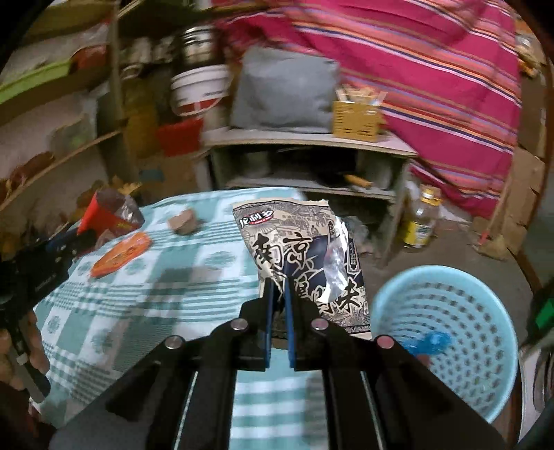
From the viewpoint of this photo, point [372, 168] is 766 millimeters away.
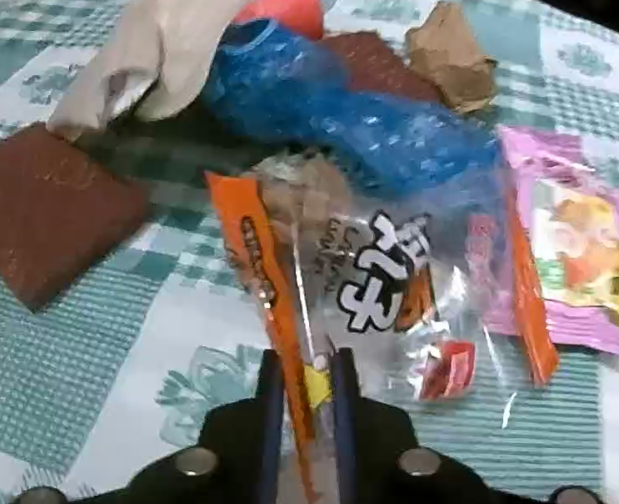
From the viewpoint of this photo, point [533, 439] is 146 millimeters away.
